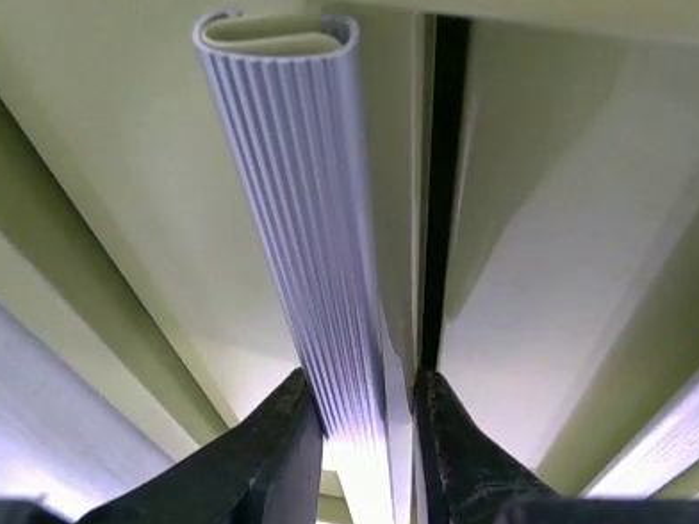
How far apart are the ribbed silver drawer handle at 305,211 and the surface at 437,355 in real space, point to point? Reply in plain English.
Answer: From the ribbed silver drawer handle at 305,211 to the surface at 437,355 it is 6.7 cm.
Need depth of the ribbed silver drawer handle at 305,211 from the camera. Reply in plain English.
Answer: The camera sees the ribbed silver drawer handle at 305,211 at a depth of 8.8 cm.
How far back from the lens is the surface at 583,278? Reply in plain English.
Answer: The distance from the camera to the surface at 583,278 is 10.6 cm.
The surface at 564,423: how much farther than the surface at 330,319? Reply in plain English.
Answer: Seen from the camera, the surface at 564,423 lies further off than the surface at 330,319 by about 4.4 cm.
How far is the surface at 334,250 located from the surface at 583,278? Reply in plain English.
Answer: Measured point to point, the surface at 334,250 and the surface at 583,278 are 4.0 cm apart.
For my depth test, please say which of the surface at 334,250 and the surface at 437,355 is the farther object. Reply in plain English.
Answer: As for the surface at 334,250 and the surface at 437,355, the farther away is the surface at 437,355.
What's the depth to the surface at 300,384? Reply in plain English.
Answer: From where the picture was taken, the surface at 300,384 is about 13.1 cm away.
Let me know whether the surface at 698,357 is farther from the camera than 8 cm.
Answer: yes
